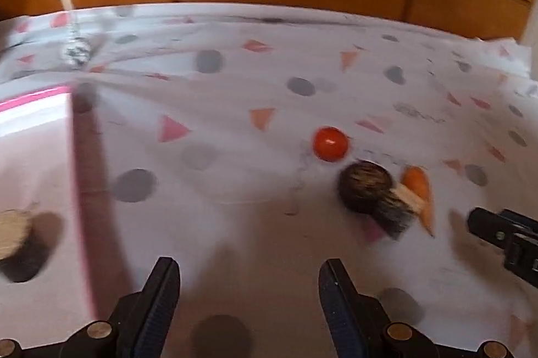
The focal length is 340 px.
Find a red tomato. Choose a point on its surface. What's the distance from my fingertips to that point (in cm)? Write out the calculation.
Where the fingertips would meet: pixel (247, 263), depth ≈ 13.1 cm
Red tomato: pixel (328, 143), depth ≈ 25.7 cm
Ahead = object depth - fingertip depth = 25.7 - 13.1 = 12.6 cm
Right of the fingertips ≈ 6.3 cm
Down from the fingertips ≈ -6.0 cm
Distance = √(ahead² + right² + down²) = √(12.6² + 6.3² + (-6.0)²) = 15.3 cm
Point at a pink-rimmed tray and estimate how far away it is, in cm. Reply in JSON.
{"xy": [4, 156], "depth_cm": 22.5}
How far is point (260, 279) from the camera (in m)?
0.18
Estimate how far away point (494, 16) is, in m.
0.51
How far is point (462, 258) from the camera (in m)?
0.20
